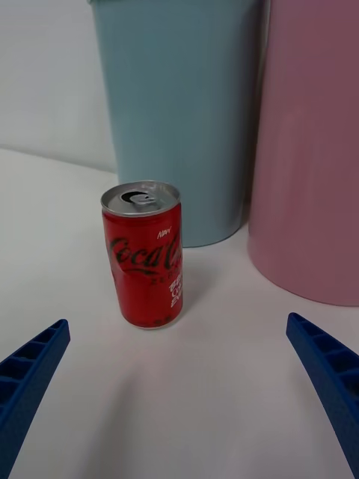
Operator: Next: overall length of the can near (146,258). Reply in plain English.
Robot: The length of the can near (146,258) is about 10.9 cm.
